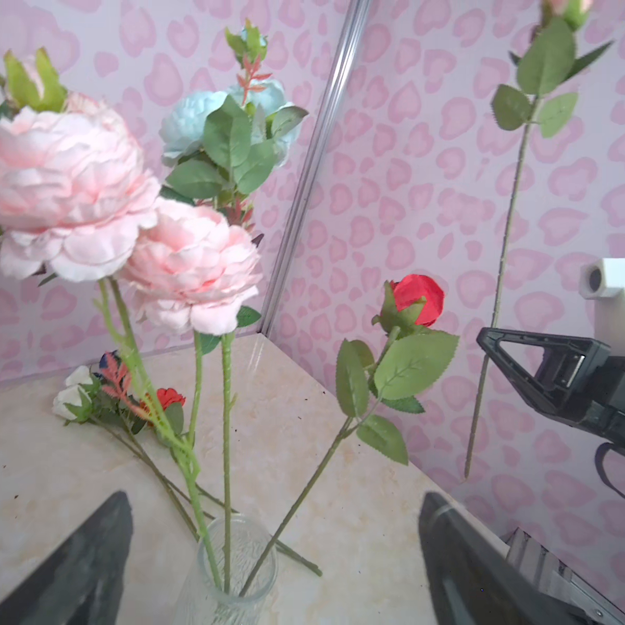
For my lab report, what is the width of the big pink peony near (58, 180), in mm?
64 mm.

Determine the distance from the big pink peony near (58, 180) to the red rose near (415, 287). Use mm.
310 mm.

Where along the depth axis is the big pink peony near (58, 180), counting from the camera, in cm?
13.0 cm.

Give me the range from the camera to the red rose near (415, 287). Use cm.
34.6 cm.

